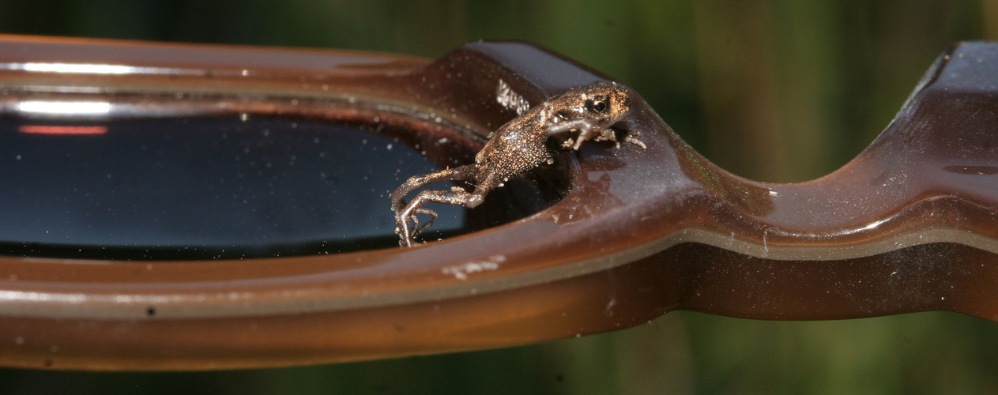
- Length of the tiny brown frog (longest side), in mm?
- 16 mm
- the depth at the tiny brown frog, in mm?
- 83 mm
